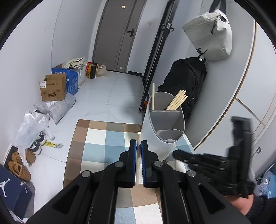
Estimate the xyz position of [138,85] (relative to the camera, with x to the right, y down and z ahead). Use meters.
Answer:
(0.004, -0.606, 1.911)

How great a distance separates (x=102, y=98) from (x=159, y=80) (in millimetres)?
736

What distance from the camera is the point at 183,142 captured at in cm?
39.9

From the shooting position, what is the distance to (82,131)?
318mm

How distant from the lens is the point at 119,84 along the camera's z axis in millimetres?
1717

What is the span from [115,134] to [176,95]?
9.08 inches

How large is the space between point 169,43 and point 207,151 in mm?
1155

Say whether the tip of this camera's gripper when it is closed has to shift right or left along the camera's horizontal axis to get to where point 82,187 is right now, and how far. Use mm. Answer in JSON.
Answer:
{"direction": "left", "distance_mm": 36}

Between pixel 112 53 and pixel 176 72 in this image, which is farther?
pixel 112 53

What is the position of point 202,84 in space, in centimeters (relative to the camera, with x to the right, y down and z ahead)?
(31.6, -16.6, 43.3)

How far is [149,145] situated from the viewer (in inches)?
10.49

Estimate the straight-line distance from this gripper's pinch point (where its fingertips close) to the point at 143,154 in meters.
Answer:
0.039

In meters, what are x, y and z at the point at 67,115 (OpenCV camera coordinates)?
(-0.687, -0.019, 0.884)

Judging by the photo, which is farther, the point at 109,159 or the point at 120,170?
the point at 109,159

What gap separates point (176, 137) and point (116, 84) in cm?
165.1

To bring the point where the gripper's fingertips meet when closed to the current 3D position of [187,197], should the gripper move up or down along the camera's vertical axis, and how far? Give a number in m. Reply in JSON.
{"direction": "down", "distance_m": 0.019}

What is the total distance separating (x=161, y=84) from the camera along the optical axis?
1129mm

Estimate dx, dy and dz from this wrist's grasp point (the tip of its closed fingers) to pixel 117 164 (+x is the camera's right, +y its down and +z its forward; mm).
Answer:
(-16, 2, -53)

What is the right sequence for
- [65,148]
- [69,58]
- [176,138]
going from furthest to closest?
[69,58], [65,148], [176,138]

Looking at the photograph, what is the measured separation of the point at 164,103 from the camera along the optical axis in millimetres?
294

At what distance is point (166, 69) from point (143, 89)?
31.54 inches

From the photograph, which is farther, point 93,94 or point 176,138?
point 93,94

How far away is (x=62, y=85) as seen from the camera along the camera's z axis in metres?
0.773

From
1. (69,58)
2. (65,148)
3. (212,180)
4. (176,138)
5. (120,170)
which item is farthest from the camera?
(69,58)

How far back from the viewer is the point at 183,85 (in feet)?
1.452

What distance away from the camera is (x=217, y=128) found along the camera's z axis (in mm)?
402

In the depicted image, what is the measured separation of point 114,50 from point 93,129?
7.440ft
